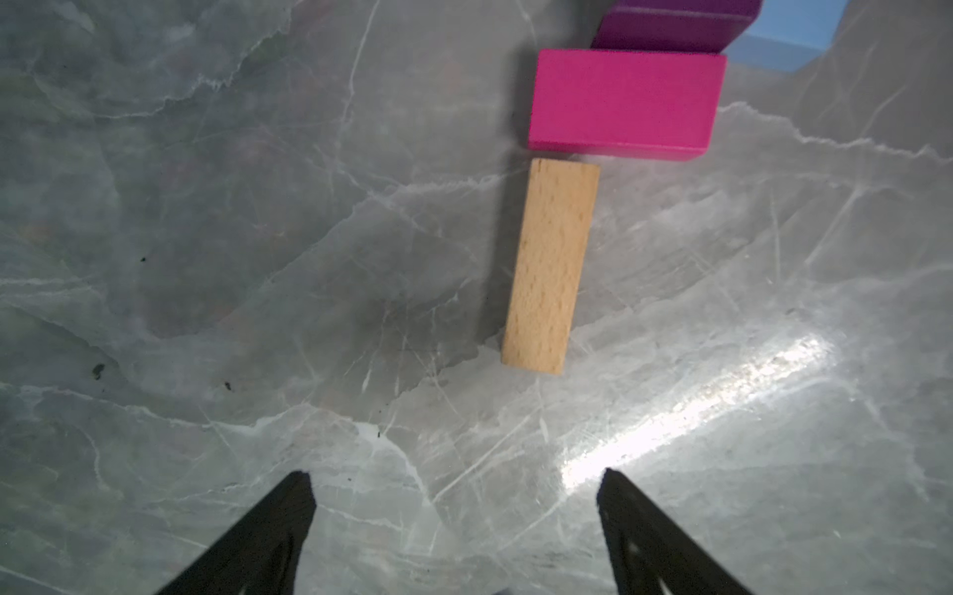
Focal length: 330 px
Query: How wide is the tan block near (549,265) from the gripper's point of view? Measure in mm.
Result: 25
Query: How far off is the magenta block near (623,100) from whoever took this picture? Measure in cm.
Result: 11.5
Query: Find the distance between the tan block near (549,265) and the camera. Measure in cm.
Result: 12.8
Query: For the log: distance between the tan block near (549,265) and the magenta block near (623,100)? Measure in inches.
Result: 2.3
